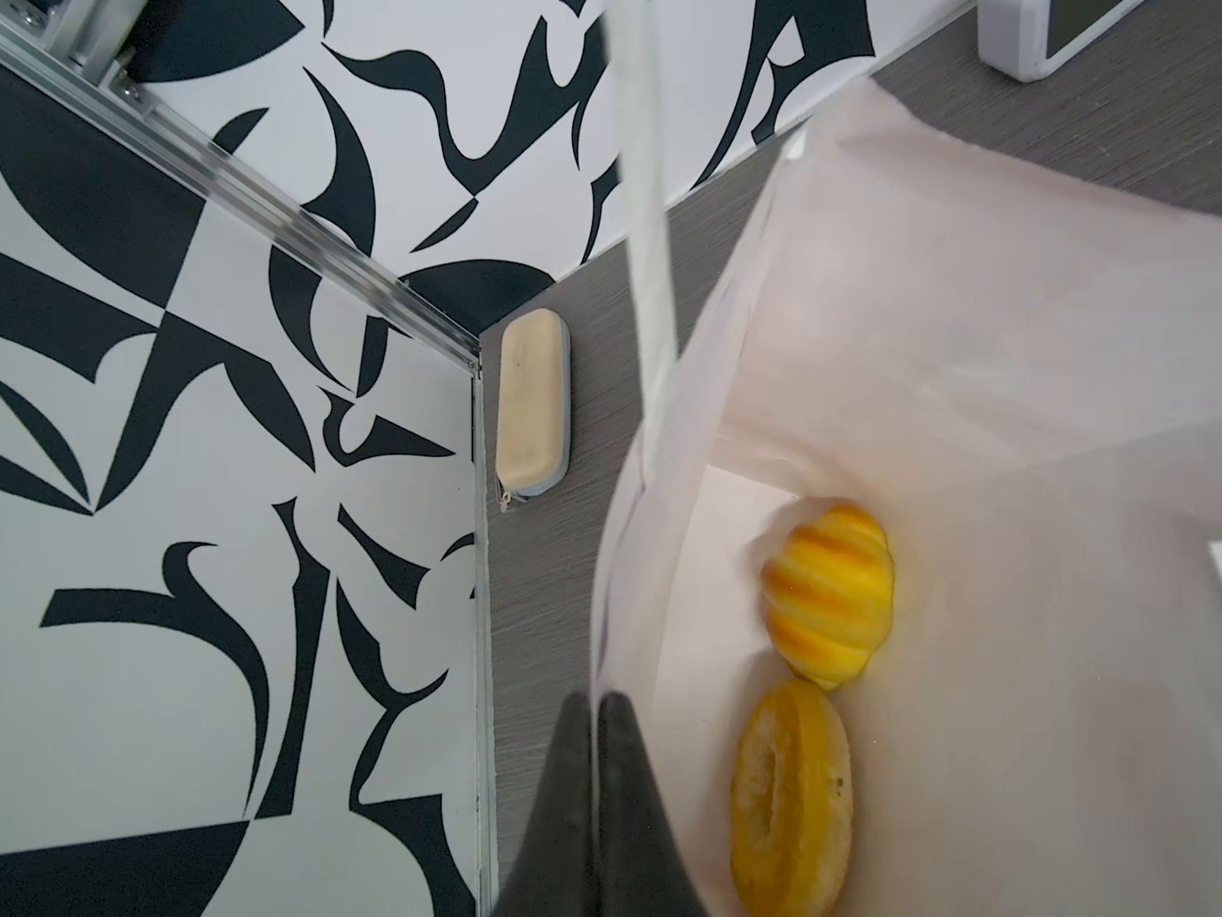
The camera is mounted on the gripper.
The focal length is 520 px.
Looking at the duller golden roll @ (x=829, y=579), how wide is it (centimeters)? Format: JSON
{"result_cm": 6.6}

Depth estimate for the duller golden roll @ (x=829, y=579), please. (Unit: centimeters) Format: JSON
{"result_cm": 24.3}

